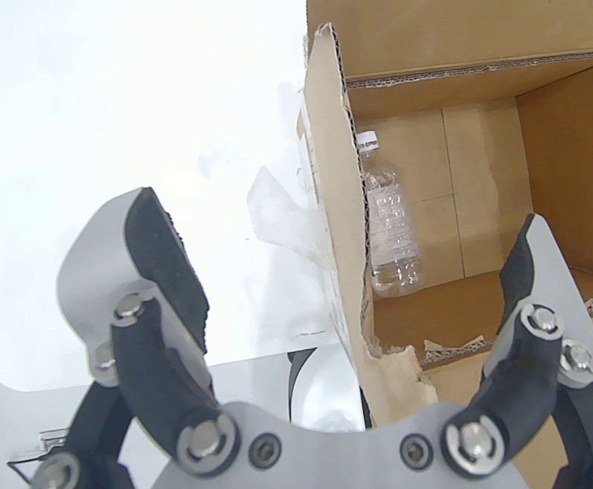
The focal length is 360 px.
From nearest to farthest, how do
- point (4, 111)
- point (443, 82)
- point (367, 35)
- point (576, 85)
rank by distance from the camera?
1. point (367, 35)
2. point (443, 82)
3. point (576, 85)
4. point (4, 111)

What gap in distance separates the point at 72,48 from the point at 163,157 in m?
0.151

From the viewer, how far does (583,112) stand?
1.053ft

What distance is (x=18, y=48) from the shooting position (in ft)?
1.244

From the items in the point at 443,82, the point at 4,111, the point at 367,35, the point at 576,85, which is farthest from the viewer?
the point at 4,111

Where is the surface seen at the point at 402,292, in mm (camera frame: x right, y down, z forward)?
(127, 58, 426)

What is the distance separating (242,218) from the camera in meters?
0.423

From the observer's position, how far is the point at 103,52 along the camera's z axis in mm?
386

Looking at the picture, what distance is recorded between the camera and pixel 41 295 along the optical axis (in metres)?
0.420

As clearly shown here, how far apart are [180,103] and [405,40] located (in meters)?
0.270

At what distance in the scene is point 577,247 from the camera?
1.232 ft

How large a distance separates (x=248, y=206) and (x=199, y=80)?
0.153 meters

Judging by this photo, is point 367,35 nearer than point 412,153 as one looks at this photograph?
Yes

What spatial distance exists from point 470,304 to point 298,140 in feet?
0.865

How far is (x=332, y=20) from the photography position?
0.203 meters

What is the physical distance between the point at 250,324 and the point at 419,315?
19.6 cm

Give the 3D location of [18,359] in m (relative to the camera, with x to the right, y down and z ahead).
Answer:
(-0.304, 0.125, 0.428)

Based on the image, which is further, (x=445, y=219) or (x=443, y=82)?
(x=445, y=219)

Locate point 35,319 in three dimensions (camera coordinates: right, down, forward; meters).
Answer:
(-0.283, 0.081, 0.423)

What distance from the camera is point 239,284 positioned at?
1.422 ft

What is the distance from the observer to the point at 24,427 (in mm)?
1056

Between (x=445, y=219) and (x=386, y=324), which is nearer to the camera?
(x=386, y=324)

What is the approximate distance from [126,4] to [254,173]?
0.232 metres
